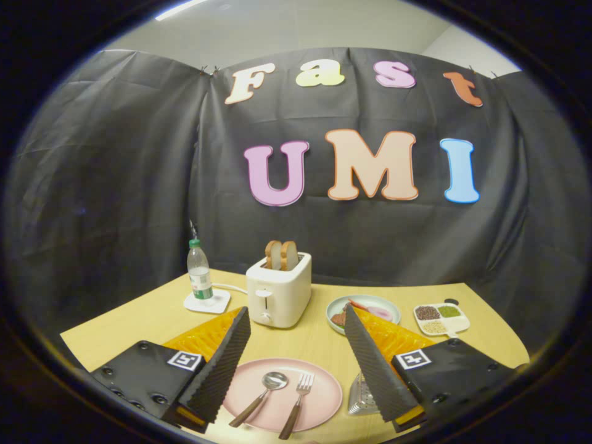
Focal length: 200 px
Question: If I'm looking through this camera, how far away is the divided tray at 442,319? In mm, please.
Answer: 374 mm

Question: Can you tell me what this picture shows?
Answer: Two black and orange gripper fingers reach over a table set with a toaster holding bread, a pink plate with a spoon and fork, a bottle and some food, in front of a black backdrop with colourful letters reading "Fast UMI".

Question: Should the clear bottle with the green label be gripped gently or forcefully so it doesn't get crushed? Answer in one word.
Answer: Gently

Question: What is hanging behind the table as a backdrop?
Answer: Black fabric or sheeting

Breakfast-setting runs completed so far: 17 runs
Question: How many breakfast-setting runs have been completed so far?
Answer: 17 runs

